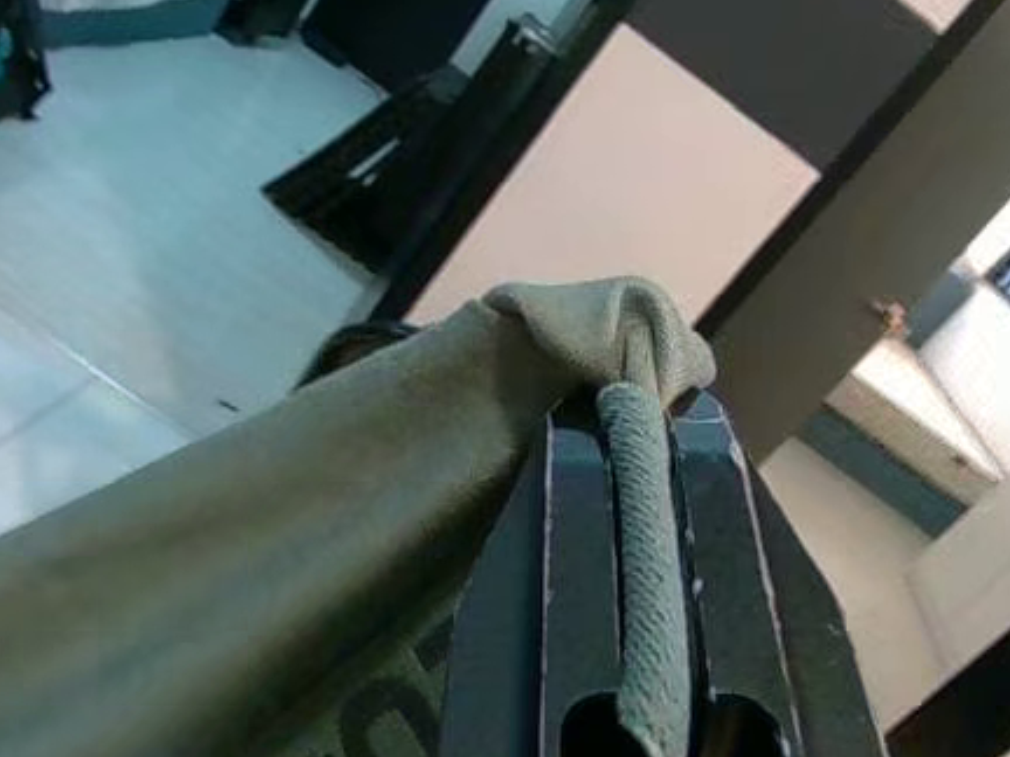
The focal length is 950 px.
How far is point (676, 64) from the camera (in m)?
1.20
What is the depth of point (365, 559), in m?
0.10
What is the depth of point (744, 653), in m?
0.07
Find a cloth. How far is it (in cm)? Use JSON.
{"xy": [295, 505], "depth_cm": 10.3}
